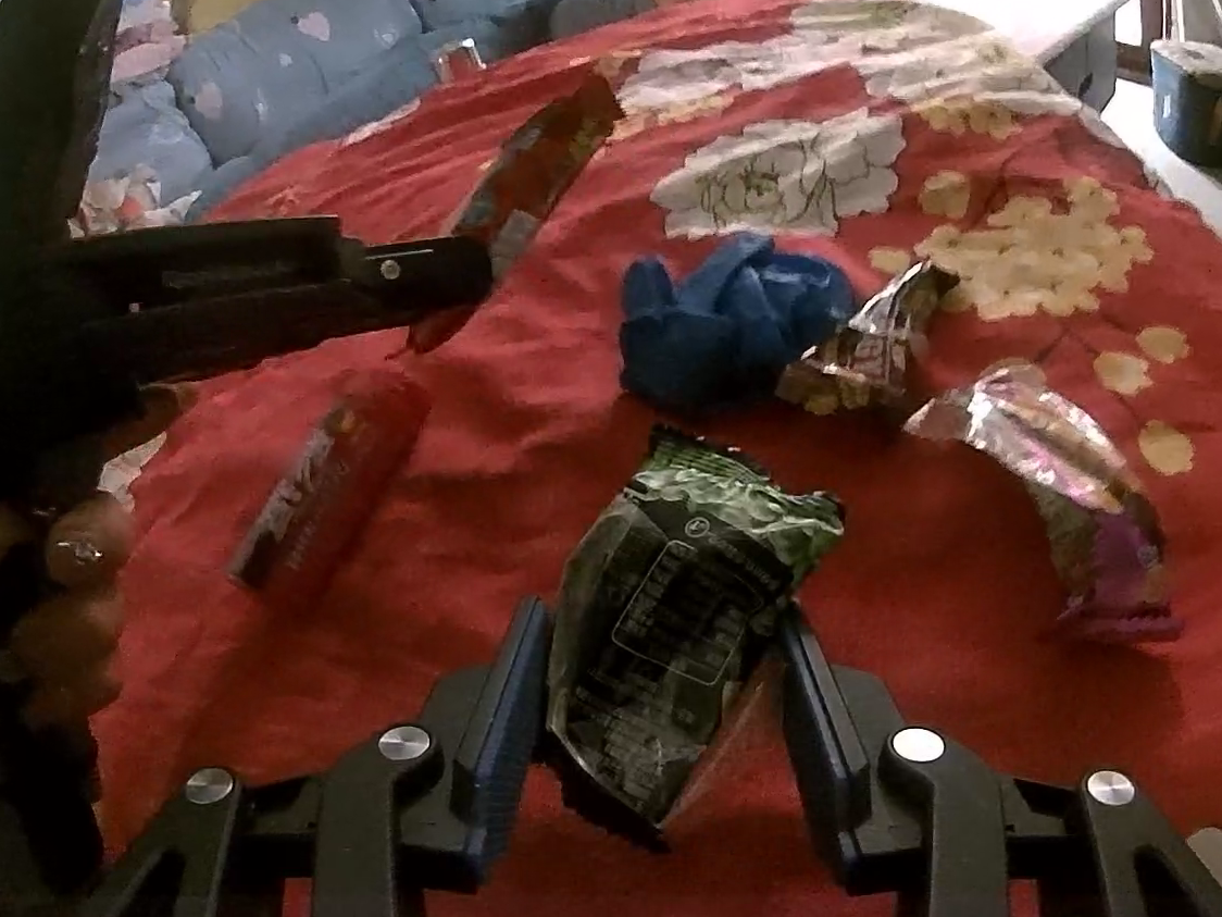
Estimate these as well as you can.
Is the breadth of the green wrapper at pixel (683, 609) smaller than 20mm? (Y/N) -> N
